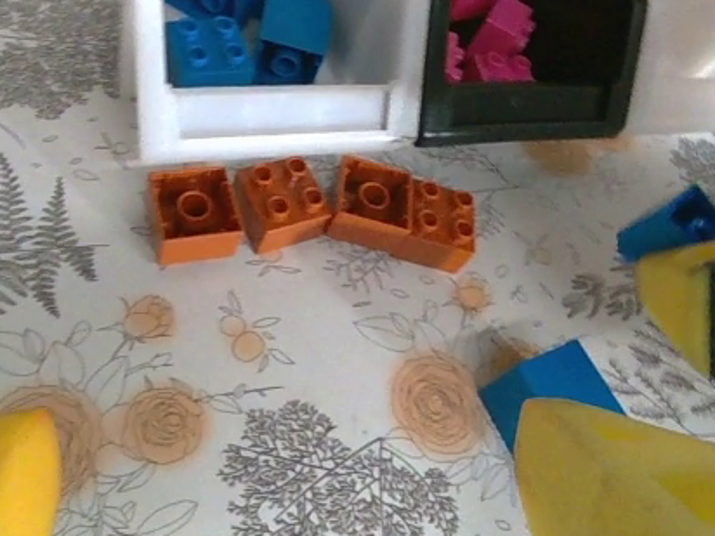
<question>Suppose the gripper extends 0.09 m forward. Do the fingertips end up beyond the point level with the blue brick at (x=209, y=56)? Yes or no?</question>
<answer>No.</answer>
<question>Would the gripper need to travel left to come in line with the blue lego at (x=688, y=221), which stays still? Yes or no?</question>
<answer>No.</answer>
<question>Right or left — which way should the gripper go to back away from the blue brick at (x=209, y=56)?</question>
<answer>Right.</answer>
